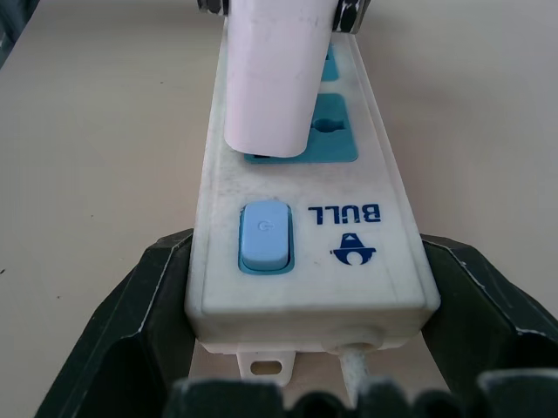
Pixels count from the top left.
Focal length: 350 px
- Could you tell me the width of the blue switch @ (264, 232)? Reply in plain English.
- Approximately 0.011 meters.
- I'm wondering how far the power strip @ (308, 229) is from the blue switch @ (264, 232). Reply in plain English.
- Just about 0.011 meters.
